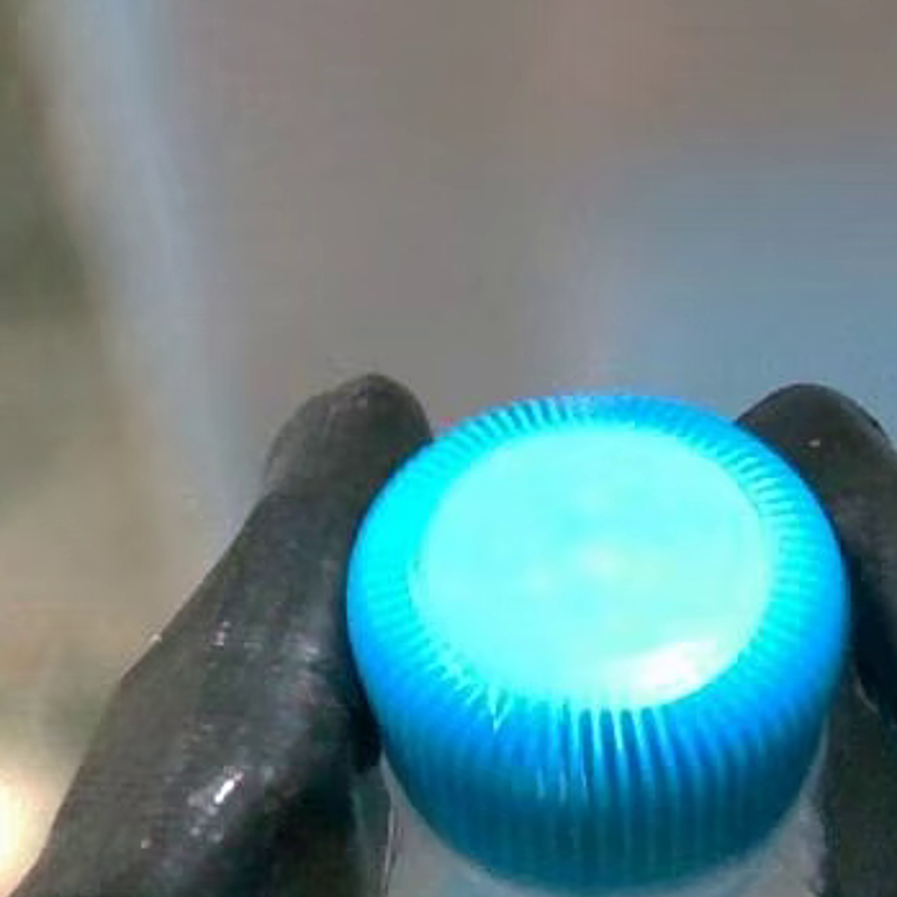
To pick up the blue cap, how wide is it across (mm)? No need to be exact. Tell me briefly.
In reality, the blue cap is 31 mm wide.
